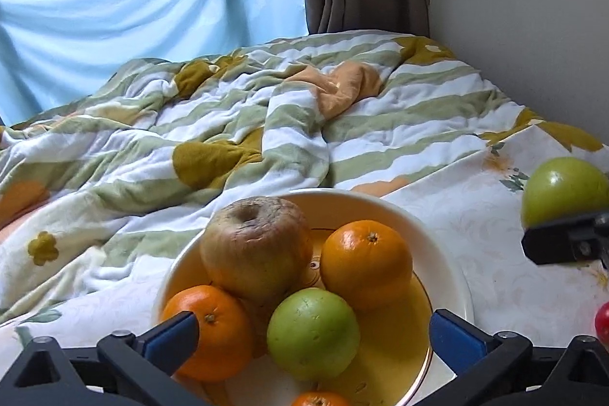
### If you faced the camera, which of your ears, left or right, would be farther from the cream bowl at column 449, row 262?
Right

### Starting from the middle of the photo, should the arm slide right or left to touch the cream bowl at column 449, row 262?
Right

